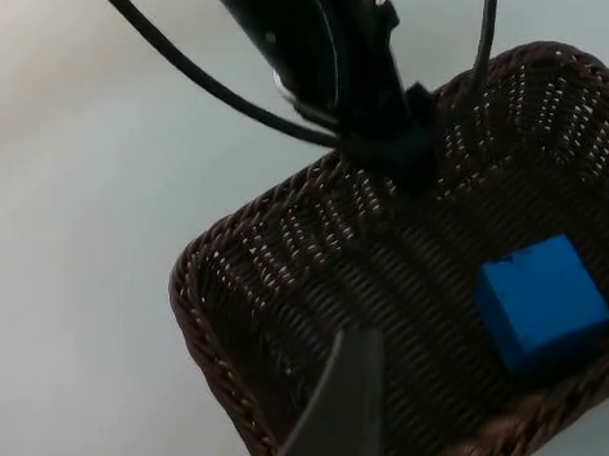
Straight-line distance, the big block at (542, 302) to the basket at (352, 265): 13 centimeters.
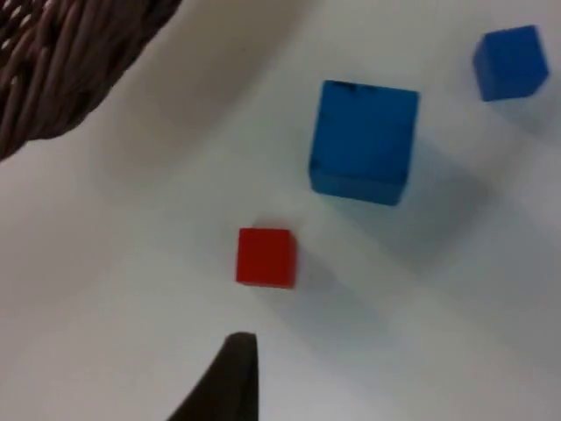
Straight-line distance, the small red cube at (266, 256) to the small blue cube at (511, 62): 17 centimeters.
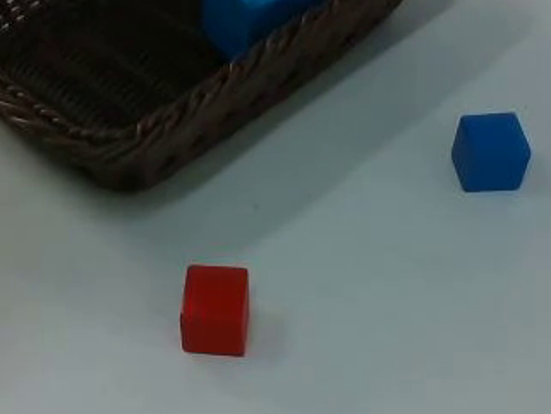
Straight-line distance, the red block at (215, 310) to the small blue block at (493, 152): 17 centimeters.
